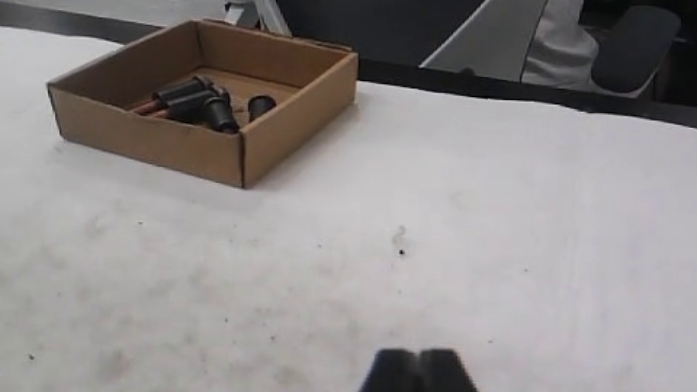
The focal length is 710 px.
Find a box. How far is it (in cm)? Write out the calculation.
Location: (157, 137)
Endpoints: (67, 73), (327, 124)
Span in pixels = √((327 - 67)² + (124 - 73)²) = 265 px
Physical span ≈ 17.7 cm
Depth = focal length · physical span / span in pixels = 710 · 17.7 / 265 = 47.4 cm
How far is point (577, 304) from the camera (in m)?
0.38
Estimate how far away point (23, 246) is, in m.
0.39
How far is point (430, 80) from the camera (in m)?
0.62
